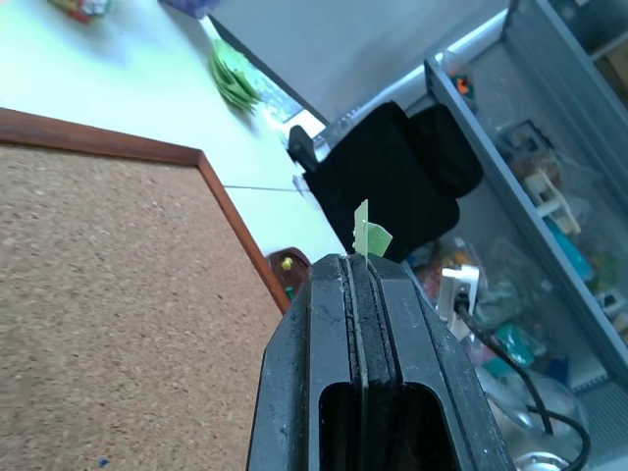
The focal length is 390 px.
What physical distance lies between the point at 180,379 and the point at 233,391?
0.114 ft

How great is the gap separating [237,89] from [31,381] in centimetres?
40.3

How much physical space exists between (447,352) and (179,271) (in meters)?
0.185

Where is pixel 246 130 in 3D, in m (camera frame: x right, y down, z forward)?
(-0.093, -0.147, 0.535)

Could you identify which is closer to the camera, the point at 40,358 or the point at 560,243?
the point at 40,358

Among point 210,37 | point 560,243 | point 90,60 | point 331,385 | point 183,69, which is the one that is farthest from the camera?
point 560,243

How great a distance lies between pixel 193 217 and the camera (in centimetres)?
26.8

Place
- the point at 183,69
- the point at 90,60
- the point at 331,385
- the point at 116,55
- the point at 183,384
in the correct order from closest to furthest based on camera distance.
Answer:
the point at 331,385 → the point at 183,384 → the point at 90,60 → the point at 116,55 → the point at 183,69

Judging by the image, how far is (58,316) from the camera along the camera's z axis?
0.480 feet

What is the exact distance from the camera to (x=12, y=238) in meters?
0.147

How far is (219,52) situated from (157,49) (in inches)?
3.04

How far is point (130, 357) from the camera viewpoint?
0.537ft

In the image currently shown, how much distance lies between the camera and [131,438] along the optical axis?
0.146 m

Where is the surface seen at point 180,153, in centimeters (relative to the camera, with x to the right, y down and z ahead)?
(-10.2, -6.4, 29.5)

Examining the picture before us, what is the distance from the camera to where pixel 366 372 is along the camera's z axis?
60 mm

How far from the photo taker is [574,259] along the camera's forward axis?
4.187 ft

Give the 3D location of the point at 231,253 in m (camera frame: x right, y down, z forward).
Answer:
(-0.061, 0.012, 0.284)

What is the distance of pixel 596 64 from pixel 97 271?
1.547 metres

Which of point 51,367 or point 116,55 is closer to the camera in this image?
point 51,367

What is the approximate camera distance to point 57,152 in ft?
0.626

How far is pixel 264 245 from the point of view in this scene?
1.172ft

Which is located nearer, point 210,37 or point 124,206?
point 124,206

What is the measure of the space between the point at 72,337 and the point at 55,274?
0.089 feet
